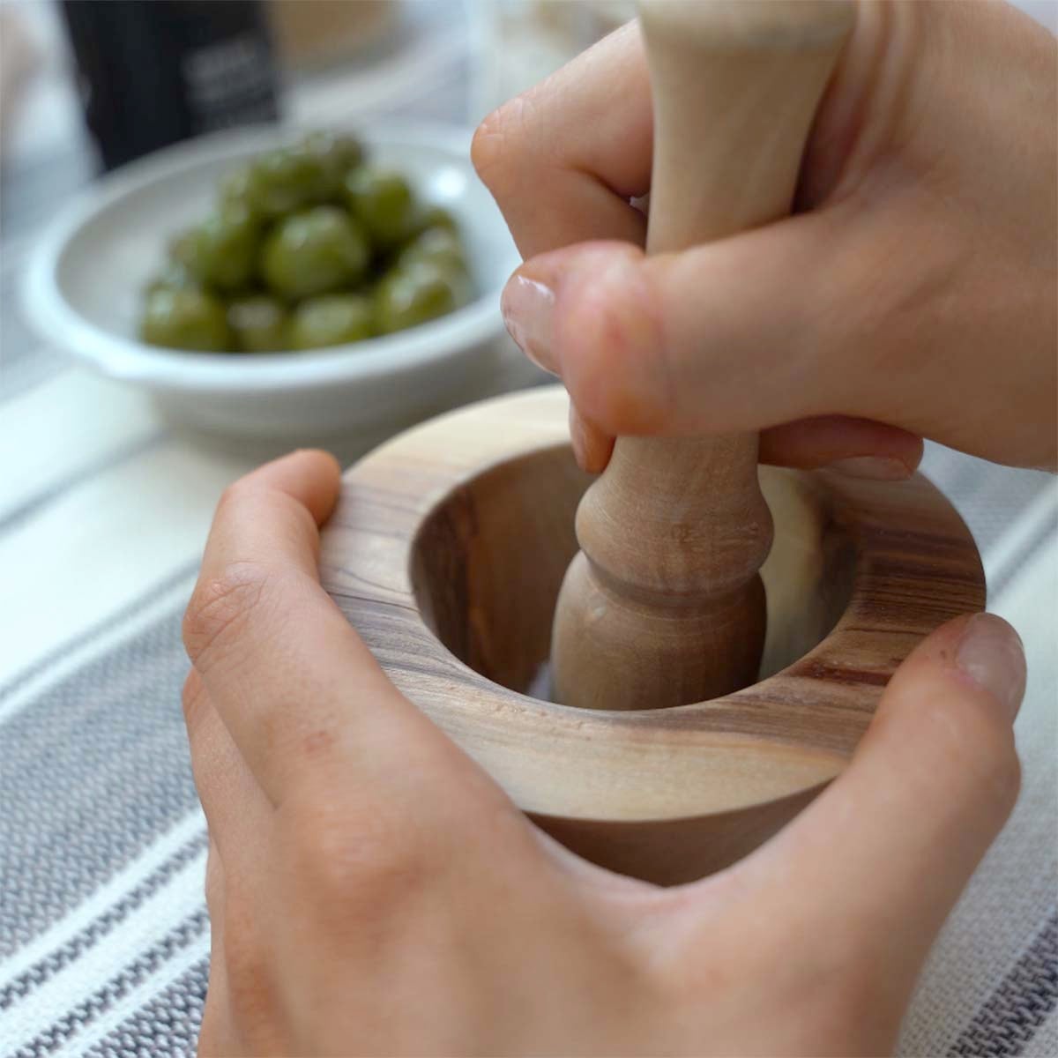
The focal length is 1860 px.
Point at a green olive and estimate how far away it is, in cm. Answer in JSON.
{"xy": [314, 253], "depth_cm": 51.0}
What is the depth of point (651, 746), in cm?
30.9
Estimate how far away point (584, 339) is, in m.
0.285
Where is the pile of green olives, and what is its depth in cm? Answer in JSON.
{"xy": [305, 256], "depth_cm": 51.0}
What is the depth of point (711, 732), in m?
0.311
